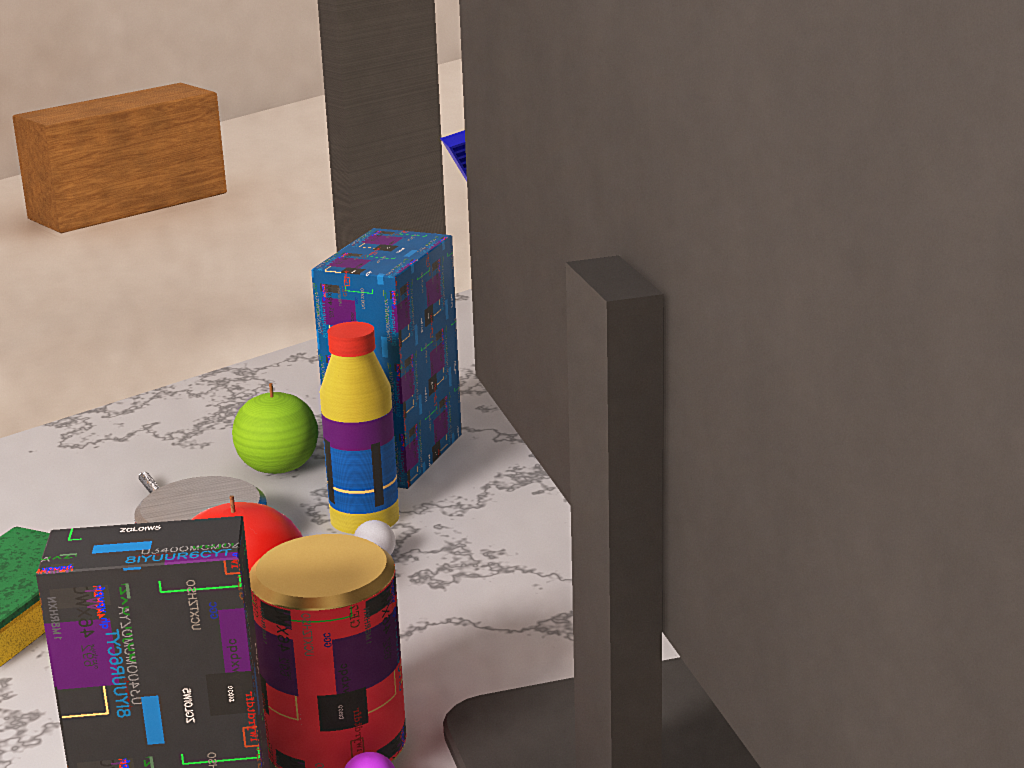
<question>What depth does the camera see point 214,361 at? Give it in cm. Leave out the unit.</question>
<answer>303.0</answer>
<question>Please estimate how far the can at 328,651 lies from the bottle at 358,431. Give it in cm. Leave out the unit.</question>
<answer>27.7</answer>
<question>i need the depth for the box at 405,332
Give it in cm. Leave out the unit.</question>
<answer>112.8</answer>
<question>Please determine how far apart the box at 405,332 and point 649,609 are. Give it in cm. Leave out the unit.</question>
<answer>42.4</answer>
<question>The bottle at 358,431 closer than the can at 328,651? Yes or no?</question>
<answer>No</answer>
